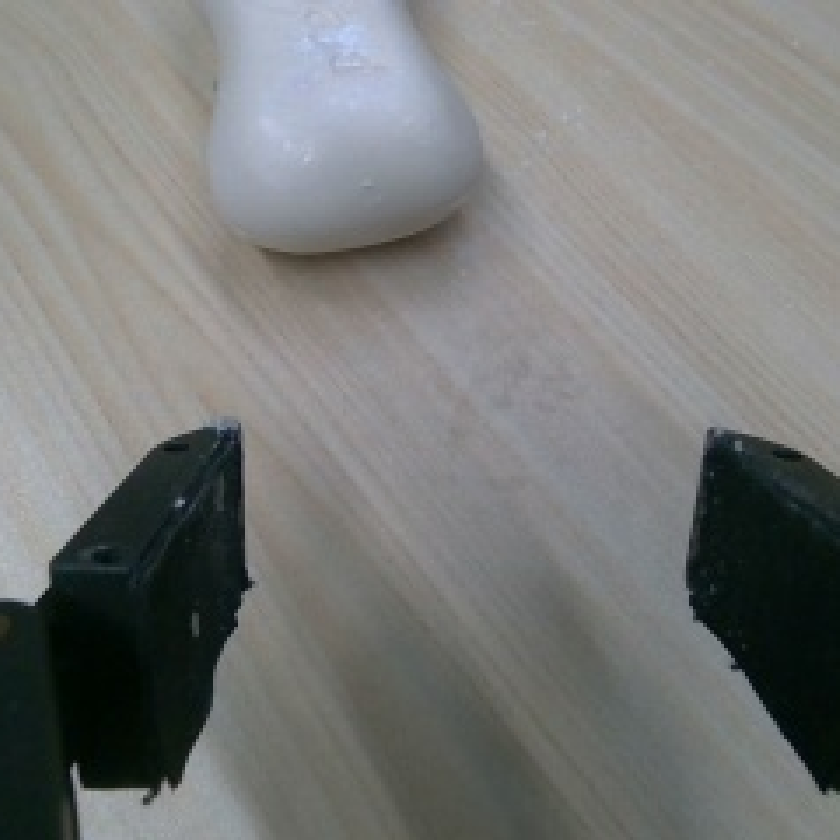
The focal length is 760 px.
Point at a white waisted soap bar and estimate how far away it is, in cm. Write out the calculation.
Position in the image: (348, 145)
Endpoints: (214, 128), (472, 116)
Size in the image = √((472 - 214)² + (128 - 116)²) = 258 px
True size ≈ 4.7 cm
Depth = focal length × true size / size in the image = 760 × 4.7 / 258 = 13.8 cm
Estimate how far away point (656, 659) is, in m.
0.128
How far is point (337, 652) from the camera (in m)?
0.128
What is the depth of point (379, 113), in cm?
13.2
